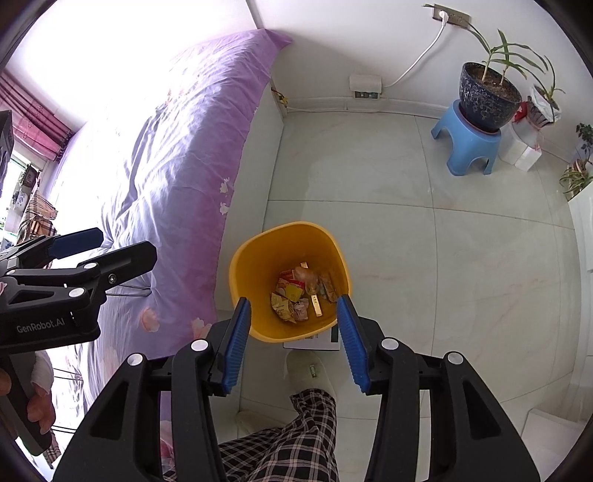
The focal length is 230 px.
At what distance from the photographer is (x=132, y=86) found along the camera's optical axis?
73.9 cm

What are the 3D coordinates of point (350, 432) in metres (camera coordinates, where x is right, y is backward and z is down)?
(0.187, -0.574, 0.651)

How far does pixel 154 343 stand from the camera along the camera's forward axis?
33.1 centimetres

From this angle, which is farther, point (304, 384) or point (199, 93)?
point (304, 384)

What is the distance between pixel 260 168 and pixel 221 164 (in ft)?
1.14

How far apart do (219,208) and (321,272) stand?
1.008 ft

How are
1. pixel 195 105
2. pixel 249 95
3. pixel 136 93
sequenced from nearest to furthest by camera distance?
pixel 195 105 < pixel 249 95 < pixel 136 93

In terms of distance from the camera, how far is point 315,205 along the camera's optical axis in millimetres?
852

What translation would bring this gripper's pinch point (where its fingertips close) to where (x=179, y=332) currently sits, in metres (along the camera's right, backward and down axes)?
(-0.216, -0.229, 0.125)

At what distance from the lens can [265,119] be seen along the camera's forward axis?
0.80m

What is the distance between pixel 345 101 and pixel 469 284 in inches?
37.57

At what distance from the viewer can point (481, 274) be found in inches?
24.79

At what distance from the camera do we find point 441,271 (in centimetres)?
67.6

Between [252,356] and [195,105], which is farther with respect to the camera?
[252,356]

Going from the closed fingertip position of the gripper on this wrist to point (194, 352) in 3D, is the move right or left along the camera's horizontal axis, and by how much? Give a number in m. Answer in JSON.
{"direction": "left", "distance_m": 0.042}

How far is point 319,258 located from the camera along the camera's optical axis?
59.1 cm

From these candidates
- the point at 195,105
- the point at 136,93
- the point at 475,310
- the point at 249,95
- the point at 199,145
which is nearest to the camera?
the point at 199,145

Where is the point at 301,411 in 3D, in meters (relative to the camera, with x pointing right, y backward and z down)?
(0.015, -0.473, 0.432)

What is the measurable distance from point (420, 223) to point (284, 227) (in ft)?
1.86

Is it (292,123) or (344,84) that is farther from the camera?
(292,123)

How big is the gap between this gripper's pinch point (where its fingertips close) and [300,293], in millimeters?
451

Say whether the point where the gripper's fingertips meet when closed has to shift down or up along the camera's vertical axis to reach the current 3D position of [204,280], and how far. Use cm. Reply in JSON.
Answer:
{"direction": "down", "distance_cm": 3.7}

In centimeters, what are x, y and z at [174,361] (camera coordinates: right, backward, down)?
(-4.8, -7.1, 4.6)

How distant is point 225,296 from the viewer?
2.031 feet

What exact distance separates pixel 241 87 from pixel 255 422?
3.498 feet

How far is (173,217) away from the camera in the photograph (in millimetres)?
385

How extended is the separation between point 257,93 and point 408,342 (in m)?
0.93
